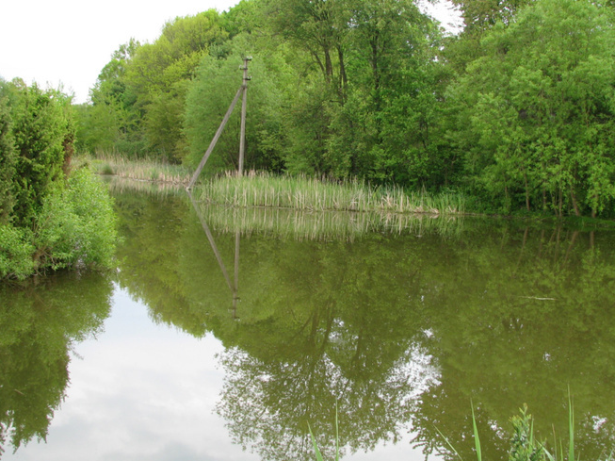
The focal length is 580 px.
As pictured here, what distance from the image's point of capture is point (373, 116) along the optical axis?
2421 centimetres

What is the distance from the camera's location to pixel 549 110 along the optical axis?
2043 centimetres

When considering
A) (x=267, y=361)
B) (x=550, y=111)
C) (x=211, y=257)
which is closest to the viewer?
(x=267, y=361)

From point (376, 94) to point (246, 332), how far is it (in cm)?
1988

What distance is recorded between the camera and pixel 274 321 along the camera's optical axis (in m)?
6.46

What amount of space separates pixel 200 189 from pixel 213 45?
61.5 feet

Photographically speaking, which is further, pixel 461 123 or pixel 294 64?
pixel 294 64

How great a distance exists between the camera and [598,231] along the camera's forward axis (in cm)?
1889

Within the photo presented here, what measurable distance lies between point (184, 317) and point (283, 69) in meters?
31.9

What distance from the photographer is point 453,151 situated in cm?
2438

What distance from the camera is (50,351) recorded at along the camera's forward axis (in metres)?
5.06

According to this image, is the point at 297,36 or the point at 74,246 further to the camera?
the point at 297,36

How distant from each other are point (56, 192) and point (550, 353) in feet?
21.6

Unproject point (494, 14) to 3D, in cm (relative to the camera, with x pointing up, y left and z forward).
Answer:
(908, -791, 2504)

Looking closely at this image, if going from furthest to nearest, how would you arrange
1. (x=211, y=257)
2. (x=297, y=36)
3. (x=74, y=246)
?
(x=297, y=36)
(x=211, y=257)
(x=74, y=246)

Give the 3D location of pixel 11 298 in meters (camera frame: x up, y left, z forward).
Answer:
(-0.79, 3.45, 6.78)

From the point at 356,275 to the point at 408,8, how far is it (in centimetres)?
1741

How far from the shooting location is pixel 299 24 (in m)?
24.4

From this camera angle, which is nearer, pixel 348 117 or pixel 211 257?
pixel 211 257

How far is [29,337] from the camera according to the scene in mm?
5364

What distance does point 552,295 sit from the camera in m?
8.26

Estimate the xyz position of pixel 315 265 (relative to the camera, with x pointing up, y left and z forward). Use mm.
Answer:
(-600, -146, 9967)

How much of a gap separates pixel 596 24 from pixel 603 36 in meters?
0.46
